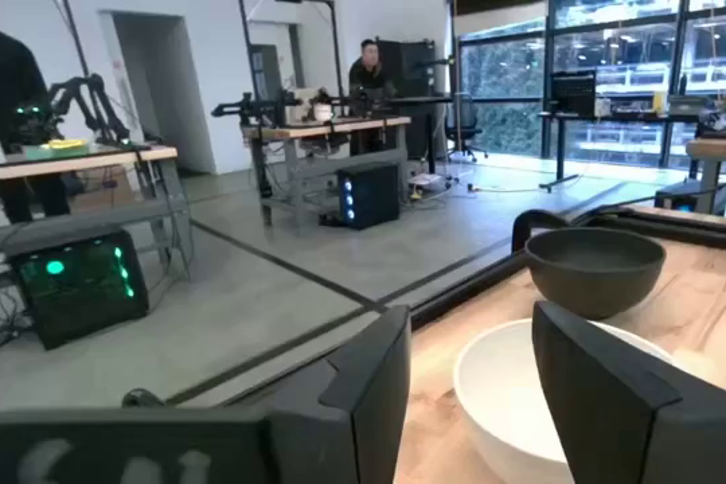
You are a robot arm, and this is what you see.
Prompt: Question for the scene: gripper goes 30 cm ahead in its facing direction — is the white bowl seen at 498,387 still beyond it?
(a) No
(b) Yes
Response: (a) No

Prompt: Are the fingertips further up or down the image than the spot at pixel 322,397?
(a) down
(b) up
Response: (b) up

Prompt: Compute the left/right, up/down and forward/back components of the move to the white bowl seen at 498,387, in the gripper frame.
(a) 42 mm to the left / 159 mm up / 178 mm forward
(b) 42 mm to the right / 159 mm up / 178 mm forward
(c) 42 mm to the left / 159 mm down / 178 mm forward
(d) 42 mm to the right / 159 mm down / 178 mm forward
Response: (d) 42 mm to the right / 159 mm down / 178 mm forward

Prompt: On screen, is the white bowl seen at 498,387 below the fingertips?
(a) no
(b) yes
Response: (b) yes

